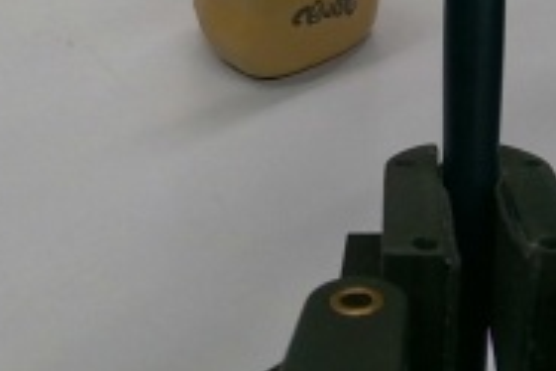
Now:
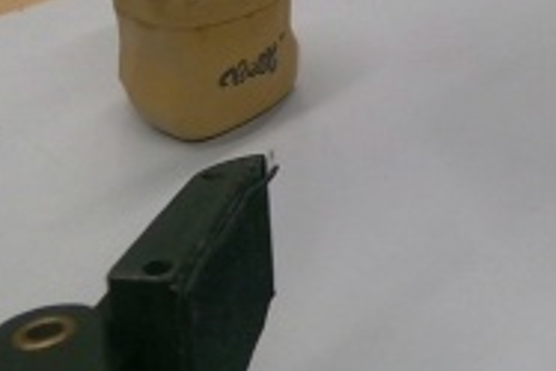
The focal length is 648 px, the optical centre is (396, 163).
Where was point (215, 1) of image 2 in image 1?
out of view
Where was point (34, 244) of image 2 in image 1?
[93, 165]
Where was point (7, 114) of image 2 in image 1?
[83, 31]
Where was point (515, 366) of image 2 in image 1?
out of view
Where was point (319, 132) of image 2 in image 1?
[391, 83]
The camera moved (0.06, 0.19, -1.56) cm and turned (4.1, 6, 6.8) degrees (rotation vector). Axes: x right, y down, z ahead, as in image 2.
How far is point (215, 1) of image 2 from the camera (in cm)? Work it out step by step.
In image 1: out of view, so can't triangulate
Depth ≈ 25.9 cm
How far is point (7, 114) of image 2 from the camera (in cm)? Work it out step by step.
In image 1: (83, 31)
Lens distortion: small
Corrected for the turn = (83, 31) rotated by (-4.1, -6, -6.8) degrees = (-13, 116)
Parallax in x = -13 - 7 = -20 px
Pixels from centre = -13 - 396 = -409 px
Depth = (focal length · move right - pixels from centre · move ahead) / parallax = (648 · 0.06 - (-409) · (-1.56)) / (-20) = (38.88 - 638.04) / (-20) = -599.16 / (-20) = 30.0 cm
